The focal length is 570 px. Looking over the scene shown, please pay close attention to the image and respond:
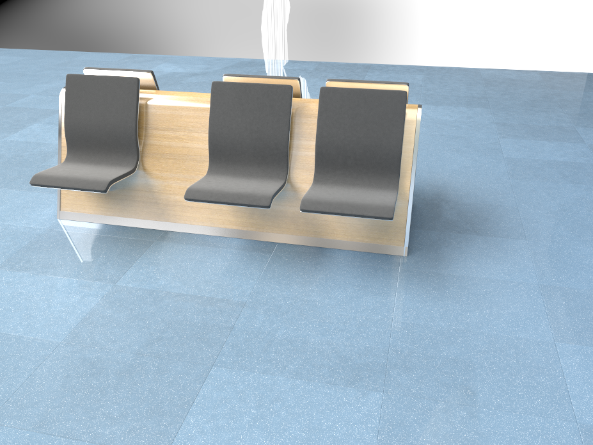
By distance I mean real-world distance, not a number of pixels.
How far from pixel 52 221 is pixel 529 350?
2951mm

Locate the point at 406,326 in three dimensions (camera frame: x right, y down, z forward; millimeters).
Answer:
(526, 495, 2710)

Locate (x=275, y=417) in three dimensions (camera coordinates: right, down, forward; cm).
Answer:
(-8, 76, 221)

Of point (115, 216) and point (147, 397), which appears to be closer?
point (147, 397)

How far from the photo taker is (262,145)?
10.9ft

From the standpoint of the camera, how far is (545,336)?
2.64 metres

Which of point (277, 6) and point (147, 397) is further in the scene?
point (277, 6)

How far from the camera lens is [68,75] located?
3548mm

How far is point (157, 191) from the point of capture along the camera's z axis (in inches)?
141

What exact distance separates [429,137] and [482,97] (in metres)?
1.64

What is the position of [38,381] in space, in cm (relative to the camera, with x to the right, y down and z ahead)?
(-109, 67, 239)

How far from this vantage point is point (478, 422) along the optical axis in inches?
85.7

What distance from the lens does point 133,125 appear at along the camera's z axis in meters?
3.48

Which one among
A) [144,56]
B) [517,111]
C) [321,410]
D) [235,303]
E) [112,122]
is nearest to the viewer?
[321,410]

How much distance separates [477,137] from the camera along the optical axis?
5.17 meters

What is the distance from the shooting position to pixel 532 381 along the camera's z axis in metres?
2.37

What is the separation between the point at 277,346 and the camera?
258 centimetres

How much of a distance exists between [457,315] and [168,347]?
4.55 feet

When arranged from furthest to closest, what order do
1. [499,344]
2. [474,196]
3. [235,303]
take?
[474,196]
[235,303]
[499,344]

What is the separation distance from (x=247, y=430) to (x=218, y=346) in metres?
0.52

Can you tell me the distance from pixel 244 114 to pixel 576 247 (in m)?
2.12

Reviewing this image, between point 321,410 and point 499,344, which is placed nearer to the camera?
point 321,410

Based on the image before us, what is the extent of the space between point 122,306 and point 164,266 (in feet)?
1.34
